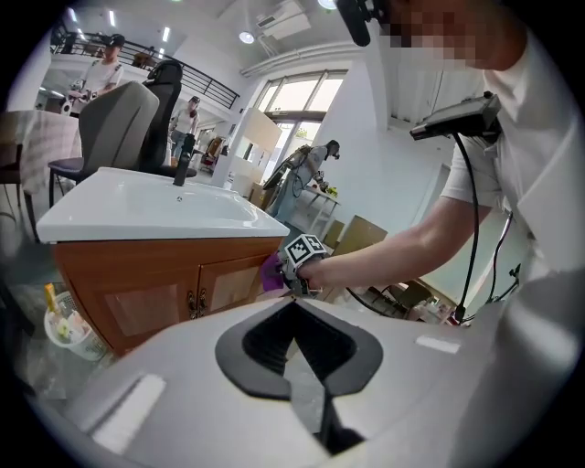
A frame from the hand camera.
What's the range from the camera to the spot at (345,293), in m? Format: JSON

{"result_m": 1.802}

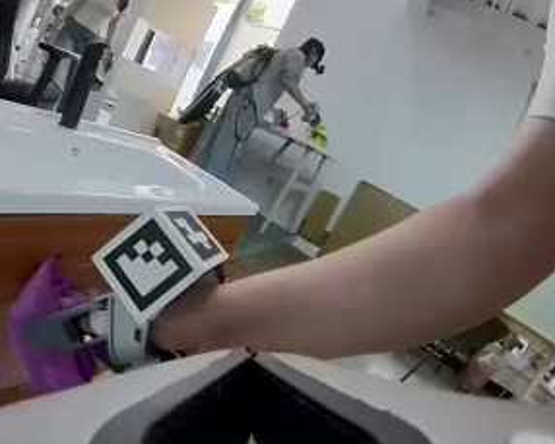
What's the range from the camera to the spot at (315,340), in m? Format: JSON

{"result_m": 0.210}

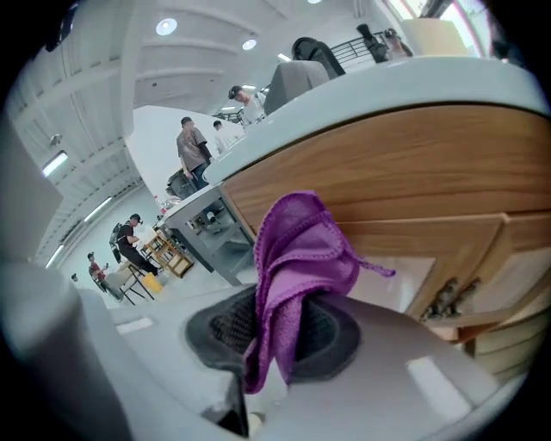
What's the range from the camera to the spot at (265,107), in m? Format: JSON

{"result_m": 0.514}

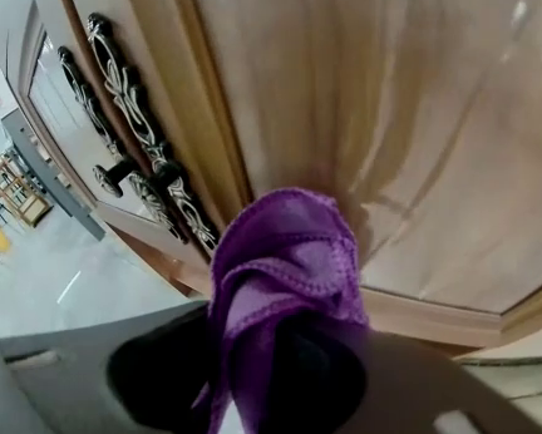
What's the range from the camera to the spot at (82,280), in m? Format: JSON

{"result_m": 0.631}

